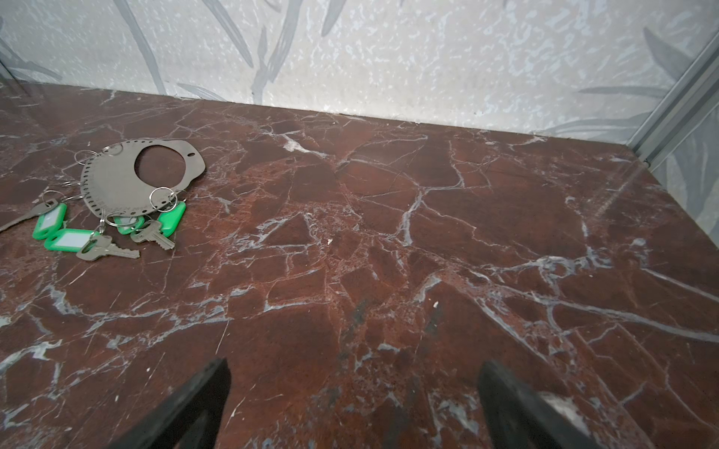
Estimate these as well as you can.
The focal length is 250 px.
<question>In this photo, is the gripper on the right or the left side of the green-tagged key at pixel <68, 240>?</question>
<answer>right</answer>
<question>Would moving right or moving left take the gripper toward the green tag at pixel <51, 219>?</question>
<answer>left</answer>
